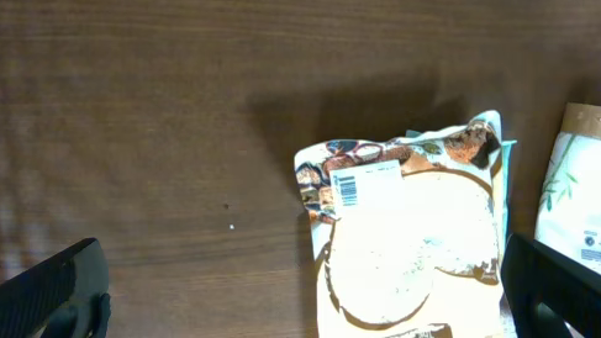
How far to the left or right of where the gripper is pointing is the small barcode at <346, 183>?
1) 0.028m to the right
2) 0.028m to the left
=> 1
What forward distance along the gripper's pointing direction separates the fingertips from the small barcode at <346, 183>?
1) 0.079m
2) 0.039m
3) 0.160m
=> 3
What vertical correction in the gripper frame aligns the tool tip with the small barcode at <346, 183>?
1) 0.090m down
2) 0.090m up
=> 1
